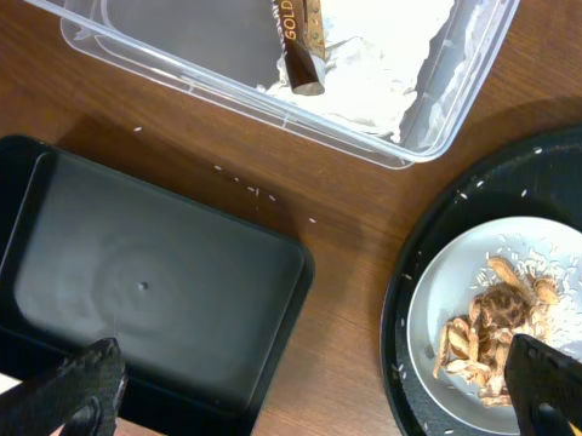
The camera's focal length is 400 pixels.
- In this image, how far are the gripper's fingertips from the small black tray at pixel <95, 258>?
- I estimate 32.1 cm.
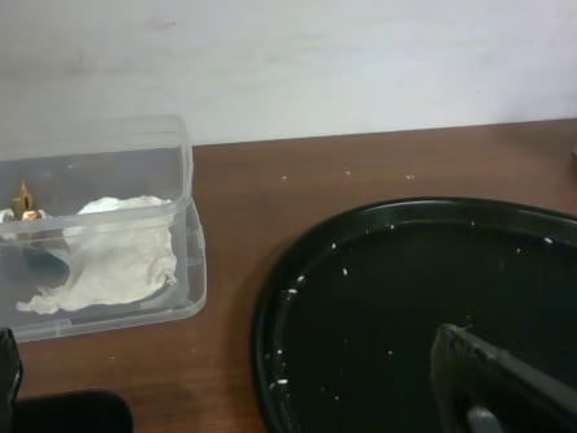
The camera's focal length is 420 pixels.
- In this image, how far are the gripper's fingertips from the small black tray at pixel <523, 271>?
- I estimate 36.2 cm.
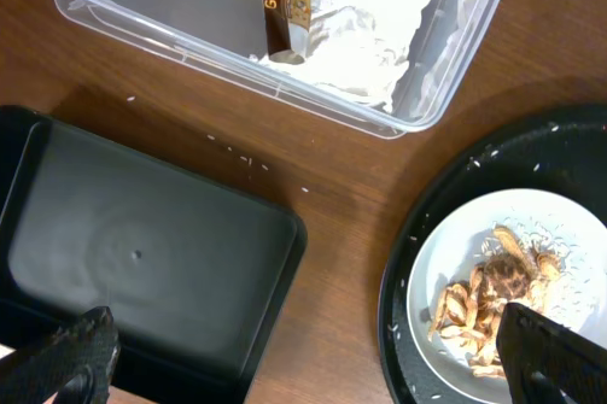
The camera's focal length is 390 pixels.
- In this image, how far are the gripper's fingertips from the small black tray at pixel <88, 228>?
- I estimate 32.1 cm.
